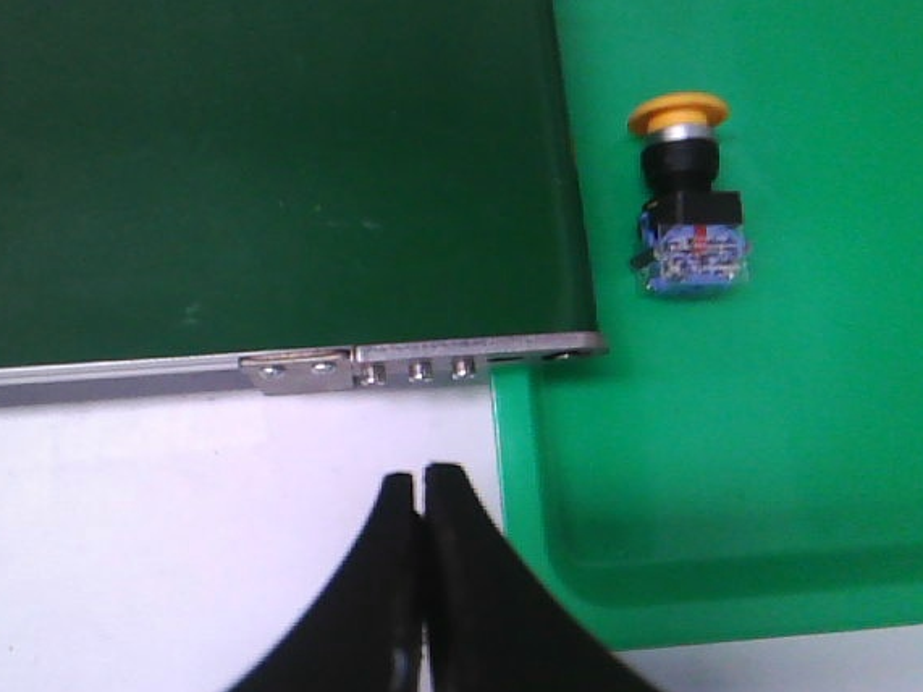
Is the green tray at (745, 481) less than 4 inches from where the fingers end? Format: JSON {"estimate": false}
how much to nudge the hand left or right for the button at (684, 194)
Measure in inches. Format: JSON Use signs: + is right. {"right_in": 3.8}
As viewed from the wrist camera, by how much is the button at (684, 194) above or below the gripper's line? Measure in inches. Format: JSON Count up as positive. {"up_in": 0.3}
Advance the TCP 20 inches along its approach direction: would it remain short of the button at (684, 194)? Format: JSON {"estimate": false}
